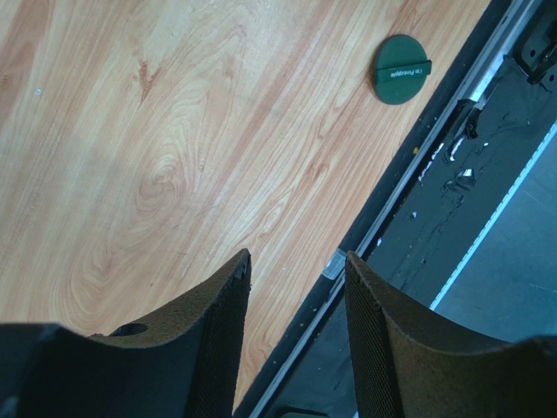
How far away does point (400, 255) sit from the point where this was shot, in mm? Somewhere near 375 mm.
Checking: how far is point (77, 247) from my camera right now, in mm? Roughly 267 mm.
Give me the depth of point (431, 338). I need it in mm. The camera is 69 mm from point (431, 338).
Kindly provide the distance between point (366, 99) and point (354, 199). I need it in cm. Just about 8.6 cm.
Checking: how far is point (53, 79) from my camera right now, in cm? Close to 22.6 cm.
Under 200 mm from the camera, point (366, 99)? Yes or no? No.
